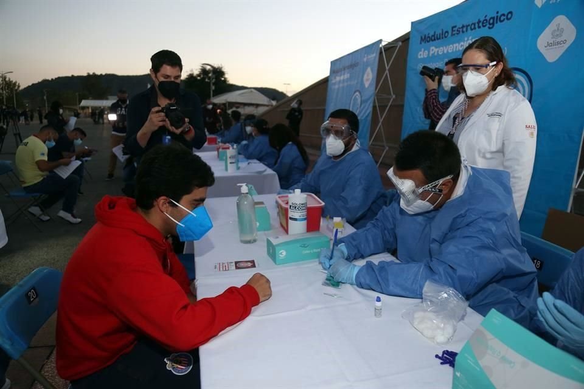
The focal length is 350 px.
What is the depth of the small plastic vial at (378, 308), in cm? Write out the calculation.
Endpoints: (378, 296), (377, 317)
Physical size ≈ 7.0 cm
Size in pixels = sqrt((378 - 377)^2 + (317 - 296)^2) = 21 px
Distance = focal length * physical size / size in pixels = 350 * 7.0 / 21 = 116.7 cm
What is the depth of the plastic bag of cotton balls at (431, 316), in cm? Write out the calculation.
Endpoints: (454, 289), (422, 335)
Physical size ≈ 17.5 cm
Size in pixels = sqrt((454 - 422)^2 + (335 - 289)^2) = 56 px
Distance = focal length * physical size / size in pixels = 350 * 17.5 / 56 = 109.4 cm
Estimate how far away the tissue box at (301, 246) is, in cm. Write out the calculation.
Endpoints: (266, 252), (329, 244)
Physical size ≈ 28.0 cm
Size in pixels = sqrt((329 - 266)^2 + (252 - 244)^2) = 64 px
Distance = focal length * physical size / size in pixels = 350 * 28.0 / 64 = 153.1 cm
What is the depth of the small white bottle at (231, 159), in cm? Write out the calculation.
Endpoints: (231, 147), (232, 172)
Physical size ≈ 29.6 cm
Size in pixels = sqrt((232 - 231)^2 + (172 - 147)^2) = 25 px
Distance = focal length * physical size / size in pixels = 350 * 29.6 / 25 = 414.4 cm
